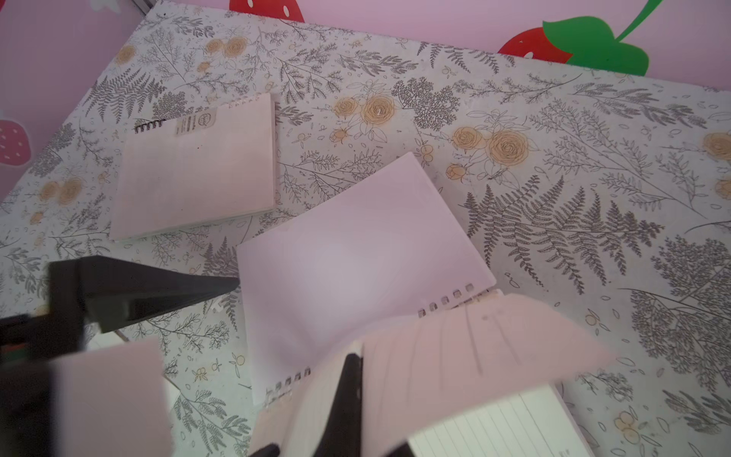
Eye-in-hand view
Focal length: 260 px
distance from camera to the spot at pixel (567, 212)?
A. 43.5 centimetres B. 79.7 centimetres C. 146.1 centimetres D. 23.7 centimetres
D
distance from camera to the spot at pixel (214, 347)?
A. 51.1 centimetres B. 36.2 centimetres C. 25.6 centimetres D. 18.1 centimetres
C
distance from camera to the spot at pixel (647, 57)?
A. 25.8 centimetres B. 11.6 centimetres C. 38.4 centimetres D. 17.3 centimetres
A
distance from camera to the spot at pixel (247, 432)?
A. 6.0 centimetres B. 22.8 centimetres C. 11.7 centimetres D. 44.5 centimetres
B
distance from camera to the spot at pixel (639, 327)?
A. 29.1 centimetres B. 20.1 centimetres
B
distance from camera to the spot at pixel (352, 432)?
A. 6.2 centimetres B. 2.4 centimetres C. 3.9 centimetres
A
